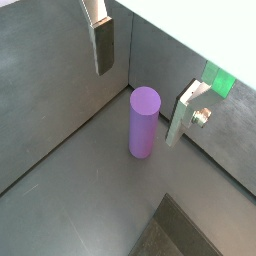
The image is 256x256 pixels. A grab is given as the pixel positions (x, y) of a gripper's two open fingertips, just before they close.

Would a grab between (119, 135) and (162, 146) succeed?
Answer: No

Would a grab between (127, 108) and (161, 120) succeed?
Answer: Yes

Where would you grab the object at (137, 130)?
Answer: [[123, 112], [164, 120]]

